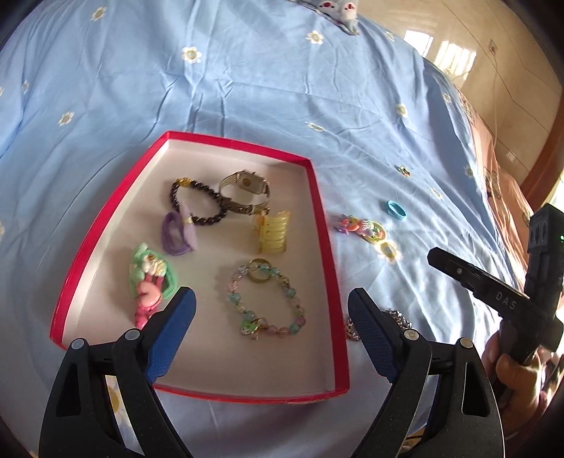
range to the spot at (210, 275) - 0.174 m.
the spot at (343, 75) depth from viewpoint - 0.446 m.
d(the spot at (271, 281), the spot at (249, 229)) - 0.060 m.
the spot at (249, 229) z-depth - 0.217 m.
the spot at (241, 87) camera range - 0.402 m.
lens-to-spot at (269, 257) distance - 0.200 m.
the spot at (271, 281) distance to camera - 0.185 m.
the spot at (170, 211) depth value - 0.205 m.
